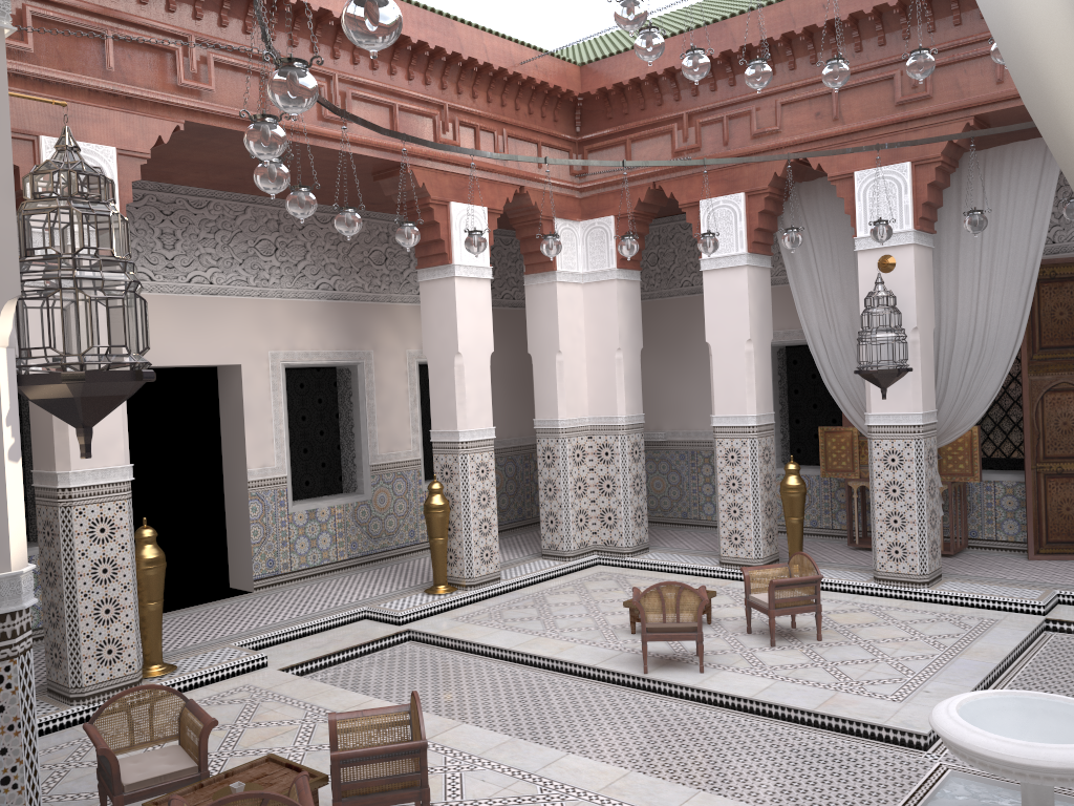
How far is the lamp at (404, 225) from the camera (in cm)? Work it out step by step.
Edge pixels: (404, 143), (402, 247)
Actual size ≈ 33.1 cm
Size in the image = √((404 - 402)² + (247 - 143)²) = 104 px
Focal length ≈ 930 px
Distance = focal length · actual size / size in the image = 930 · 33.1 / 104 = 296.0 cm
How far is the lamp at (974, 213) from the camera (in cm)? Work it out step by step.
Edge pixels: (974, 140), (965, 228)
Actual size ≈ 31.3 cm
Size in the image = √((974 - 965)² + (228 - 140)²) = 88 px
Distance = focal length · actual size / size in the image = 930 · 31.3 / 88 = 330.8 cm
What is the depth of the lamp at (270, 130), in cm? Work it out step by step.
Edge pixels: (261, 65), (290, 177)
Actual size ≈ 25.6 cm
Size in the image = √((290 - 261)² + (177 - 65)²) = 116 px
Distance = focal length · actual size / size in the image = 930 · 25.6 / 116 = 205.2 cm
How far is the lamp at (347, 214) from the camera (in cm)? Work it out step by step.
Edge pixels: (346, 121), (345, 239)
Actual size ≈ 33.8 cm
Size in the image = √((346 - 345)² + (239 - 121)²) = 118 px
Distance = focal length · actual size / size in the image = 930 · 33.8 / 118 = 266.4 cm
